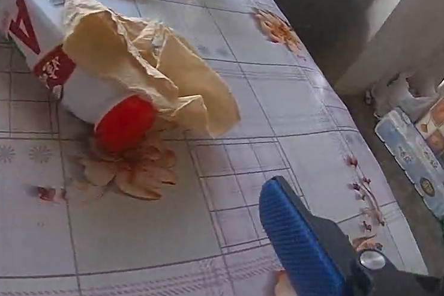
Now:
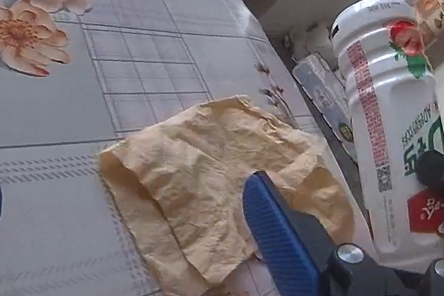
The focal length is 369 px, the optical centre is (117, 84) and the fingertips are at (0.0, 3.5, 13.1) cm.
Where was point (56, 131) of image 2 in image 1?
[169, 252]
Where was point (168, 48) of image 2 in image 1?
[266, 155]
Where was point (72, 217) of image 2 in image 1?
out of view
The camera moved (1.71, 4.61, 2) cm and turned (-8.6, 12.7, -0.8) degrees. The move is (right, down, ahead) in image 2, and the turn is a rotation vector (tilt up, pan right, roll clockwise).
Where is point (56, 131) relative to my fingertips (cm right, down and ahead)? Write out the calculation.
Match in image 1: (169, 252)
Lens distortion: too large to triangulate
Estimated depth ≈ 21.1 cm
Right of the camera = (x − centre x) × depth ÷ focal length = (56 − 117) × 21.1 ÷ 369 = -3.5 cm
Down from the camera = (y − centre y) × depth ÷ focal length = (131 − 84) × 21.1 ÷ 369 = 2.7 cm
From the fingertips = (right, down, depth) − fingertips = (-3.5, 2.7, 21.1) − (0.0, 3.5, 13.1) = (-3.5, -0.8, 8.0) cm
Between the fingers? no
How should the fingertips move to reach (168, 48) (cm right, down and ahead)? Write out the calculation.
Match in image 1: (266, 155)
Lens distortion: too large to triangulate
Estimated depth ≈ 30.4 cm
Right of the camera = (x − centre x) × depth ÷ focal length = (168 − 117) × 30.4 ÷ 369 = 4.2 cm
Down from the camera = (y − centre y) × depth ÷ focal length = (48 − 84) × 30.4 ÷ 369 = -3.0 cm
From the fingertips = (right, down, depth) − fingertips = (4.2, -3.0, 30.4) − (0.0, 3.5, 13.1) = (4.2, -6.5, 17.3) cm
Between the fingers? no
